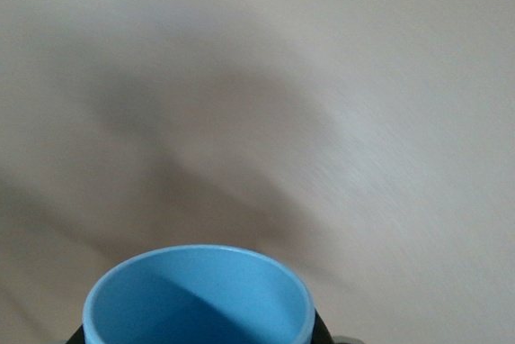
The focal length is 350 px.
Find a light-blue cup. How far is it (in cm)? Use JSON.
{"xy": [186, 321], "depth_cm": 15.4}
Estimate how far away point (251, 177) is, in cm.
18.4
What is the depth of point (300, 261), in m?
0.191
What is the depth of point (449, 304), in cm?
18.8
